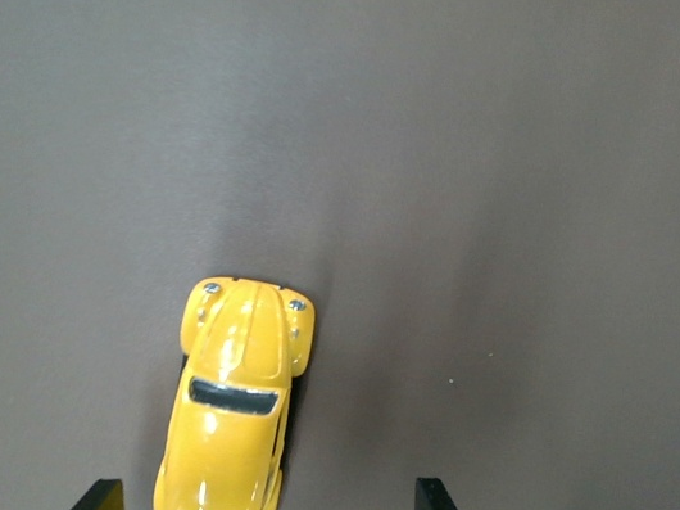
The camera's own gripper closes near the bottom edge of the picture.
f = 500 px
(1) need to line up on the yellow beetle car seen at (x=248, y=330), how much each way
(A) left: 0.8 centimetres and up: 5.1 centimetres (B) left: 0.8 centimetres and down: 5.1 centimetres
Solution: A
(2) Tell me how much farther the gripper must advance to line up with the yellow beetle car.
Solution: 1.3 centimetres
